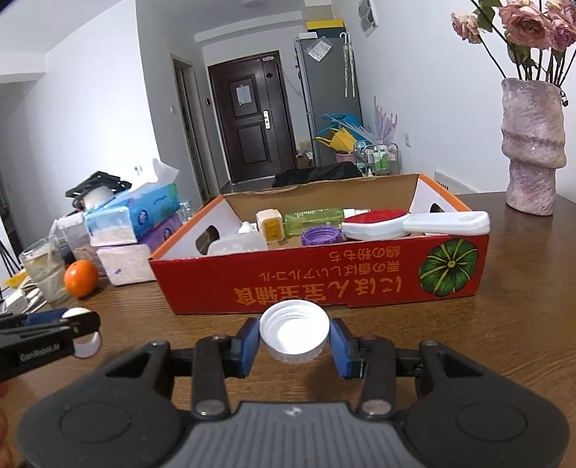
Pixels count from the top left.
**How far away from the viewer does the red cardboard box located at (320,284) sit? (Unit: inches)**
9.6

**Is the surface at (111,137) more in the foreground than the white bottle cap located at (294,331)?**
no

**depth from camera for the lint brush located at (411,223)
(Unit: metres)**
0.260

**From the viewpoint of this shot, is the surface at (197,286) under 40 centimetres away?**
yes

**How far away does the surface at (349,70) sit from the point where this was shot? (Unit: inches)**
98.7

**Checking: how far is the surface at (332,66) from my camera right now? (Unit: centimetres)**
249.7

